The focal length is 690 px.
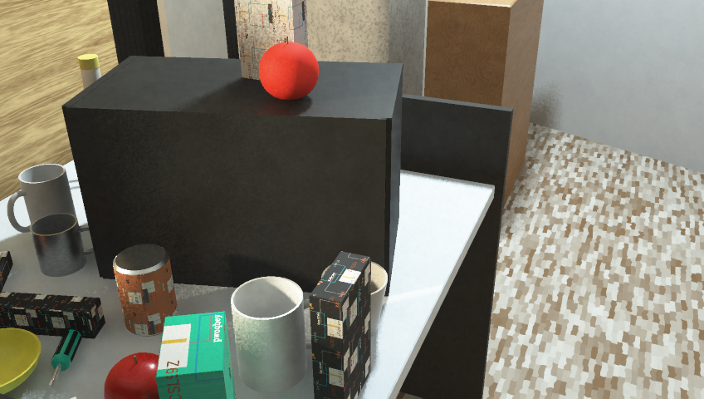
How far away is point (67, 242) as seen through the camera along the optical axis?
1.074 m

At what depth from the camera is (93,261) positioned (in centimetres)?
112.9

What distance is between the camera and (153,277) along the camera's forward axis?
36.18 inches

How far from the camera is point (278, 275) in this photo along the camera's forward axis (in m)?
1.040

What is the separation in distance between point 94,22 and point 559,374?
142.0 centimetres

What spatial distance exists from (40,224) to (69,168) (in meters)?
0.361

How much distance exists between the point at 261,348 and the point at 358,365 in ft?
0.385

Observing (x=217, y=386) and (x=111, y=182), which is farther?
(x=111, y=182)

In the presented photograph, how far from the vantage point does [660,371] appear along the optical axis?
181.4 centimetres

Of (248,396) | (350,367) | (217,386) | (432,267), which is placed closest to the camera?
(217,386)

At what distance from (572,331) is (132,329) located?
138.2 centimetres

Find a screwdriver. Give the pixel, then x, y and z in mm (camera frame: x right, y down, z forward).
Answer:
(65,353), at (-372, 200, 898)

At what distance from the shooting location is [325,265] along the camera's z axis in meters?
1.020

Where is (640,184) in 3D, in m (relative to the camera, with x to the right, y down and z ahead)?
(1.142, -0.058, 2.742)

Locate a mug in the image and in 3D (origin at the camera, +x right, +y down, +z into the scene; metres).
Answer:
[270,338], at (-0.097, 0.165, 0.823)

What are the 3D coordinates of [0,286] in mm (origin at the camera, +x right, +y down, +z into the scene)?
(-536, 132, 1055)

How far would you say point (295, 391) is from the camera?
34.05 inches

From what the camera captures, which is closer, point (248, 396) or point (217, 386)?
point (217, 386)

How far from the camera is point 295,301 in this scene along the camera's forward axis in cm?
88.3

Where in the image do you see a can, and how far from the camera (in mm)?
[145,288], 920 mm
